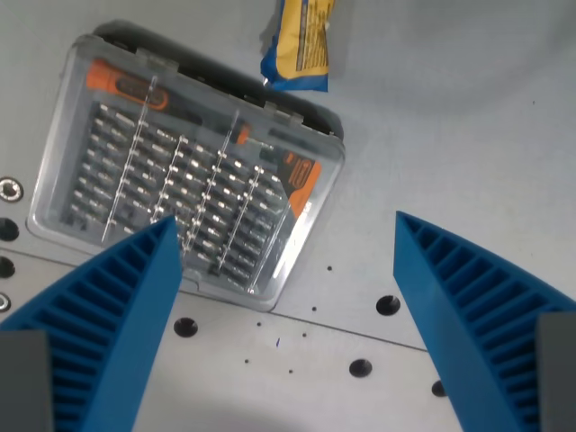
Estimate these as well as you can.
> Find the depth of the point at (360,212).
approx. 37.5 centimetres
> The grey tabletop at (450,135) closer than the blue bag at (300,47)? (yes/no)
no
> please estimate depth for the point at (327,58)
approx. 31.0 centimetres
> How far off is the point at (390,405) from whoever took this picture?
approx. 44.7 centimetres
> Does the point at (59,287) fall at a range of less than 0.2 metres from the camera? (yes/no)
yes
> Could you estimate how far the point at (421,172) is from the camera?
approx. 36.3 centimetres
